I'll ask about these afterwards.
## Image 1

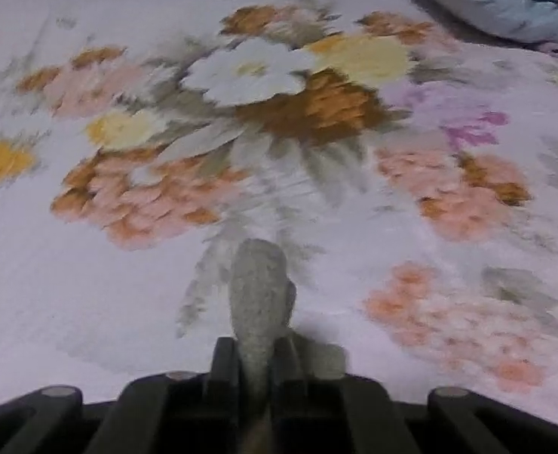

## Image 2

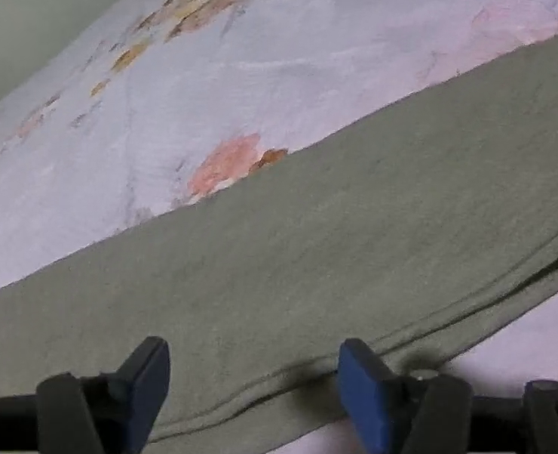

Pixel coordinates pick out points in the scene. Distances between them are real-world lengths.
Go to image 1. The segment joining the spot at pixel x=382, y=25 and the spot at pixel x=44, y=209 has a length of 44.1 cm.
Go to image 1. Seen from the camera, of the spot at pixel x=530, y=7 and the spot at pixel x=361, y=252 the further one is the spot at pixel x=530, y=7.
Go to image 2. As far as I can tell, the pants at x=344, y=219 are 25.3 cm from the camera.
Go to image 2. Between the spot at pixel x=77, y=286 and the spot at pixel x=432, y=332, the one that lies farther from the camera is the spot at pixel x=77, y=286.
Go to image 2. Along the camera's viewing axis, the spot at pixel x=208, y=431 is 21.5 cm out.
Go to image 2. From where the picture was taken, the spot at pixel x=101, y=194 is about 44.0 cm away.
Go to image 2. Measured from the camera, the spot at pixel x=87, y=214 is 43.0 cm away.
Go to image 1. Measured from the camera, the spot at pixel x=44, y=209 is 33.8 cm away.
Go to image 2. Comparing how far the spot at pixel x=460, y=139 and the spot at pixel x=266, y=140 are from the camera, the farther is the spot at pixel x=266, y=140.
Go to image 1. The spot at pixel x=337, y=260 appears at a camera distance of 31.1 cm.
